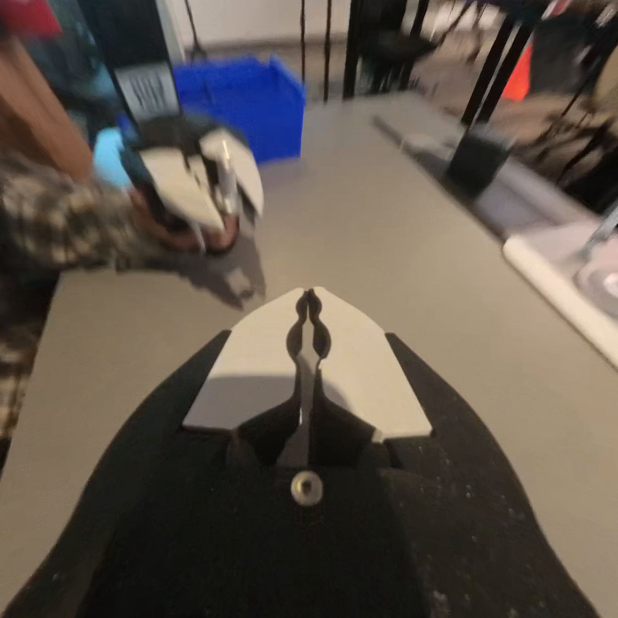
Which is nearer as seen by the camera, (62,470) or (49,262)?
(62,470)

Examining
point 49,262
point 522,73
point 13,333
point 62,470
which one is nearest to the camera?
point 62,470

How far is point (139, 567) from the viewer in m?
0.040

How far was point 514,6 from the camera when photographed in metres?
1.385

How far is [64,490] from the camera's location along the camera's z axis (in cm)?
20.6

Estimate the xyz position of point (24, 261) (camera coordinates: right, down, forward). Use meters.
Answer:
(-0.358, -0.059, 0.326)

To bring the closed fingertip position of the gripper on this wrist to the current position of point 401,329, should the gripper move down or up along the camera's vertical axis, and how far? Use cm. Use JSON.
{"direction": "down", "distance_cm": 3.2}

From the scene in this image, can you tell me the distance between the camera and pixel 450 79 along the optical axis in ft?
9.946

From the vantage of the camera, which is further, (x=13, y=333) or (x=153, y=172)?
(x=13, y=333)

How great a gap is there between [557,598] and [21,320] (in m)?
0.468

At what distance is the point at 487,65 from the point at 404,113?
209.2 cm

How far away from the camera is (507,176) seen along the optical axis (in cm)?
46.2

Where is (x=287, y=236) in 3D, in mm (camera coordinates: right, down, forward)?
(-31, -104, 374)

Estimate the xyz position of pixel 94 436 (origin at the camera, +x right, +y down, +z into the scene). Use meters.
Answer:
(-0.188, 0.112, 0.228)

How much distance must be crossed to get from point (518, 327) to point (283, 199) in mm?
367

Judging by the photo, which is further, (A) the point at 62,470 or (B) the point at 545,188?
(B) the point at 545,188

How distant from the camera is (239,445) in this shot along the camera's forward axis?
6.0 cm

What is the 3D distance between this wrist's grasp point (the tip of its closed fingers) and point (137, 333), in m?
0.239

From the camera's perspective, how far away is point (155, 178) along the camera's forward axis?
0.174 meters

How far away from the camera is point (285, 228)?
1.262 feet

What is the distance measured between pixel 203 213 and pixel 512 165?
58.7 centimetres

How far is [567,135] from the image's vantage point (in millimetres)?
2110

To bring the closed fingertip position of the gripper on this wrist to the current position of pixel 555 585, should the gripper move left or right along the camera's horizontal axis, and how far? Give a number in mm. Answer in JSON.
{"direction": "right", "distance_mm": 39}

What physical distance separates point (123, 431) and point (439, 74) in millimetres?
4516

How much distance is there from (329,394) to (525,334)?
0.314 metres

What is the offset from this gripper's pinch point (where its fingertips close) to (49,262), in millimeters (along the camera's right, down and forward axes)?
(-324, -48, 180)

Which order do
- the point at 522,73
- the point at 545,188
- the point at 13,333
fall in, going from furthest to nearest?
the point at 522,73 → the point at 545,188 → the point at 13,333
